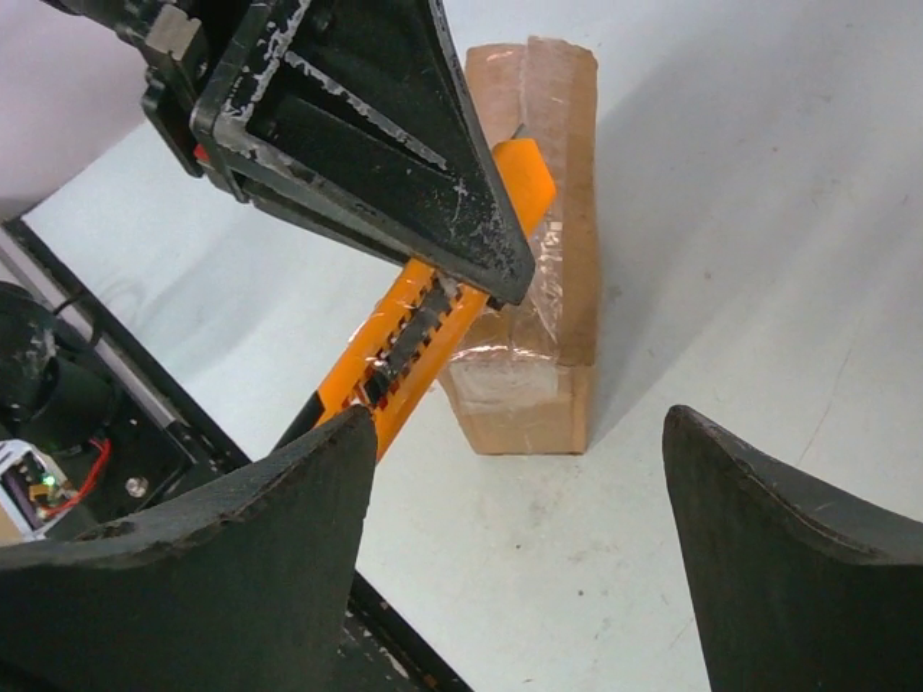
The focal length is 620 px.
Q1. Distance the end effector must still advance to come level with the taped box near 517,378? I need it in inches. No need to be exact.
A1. Approx. 4 inches.

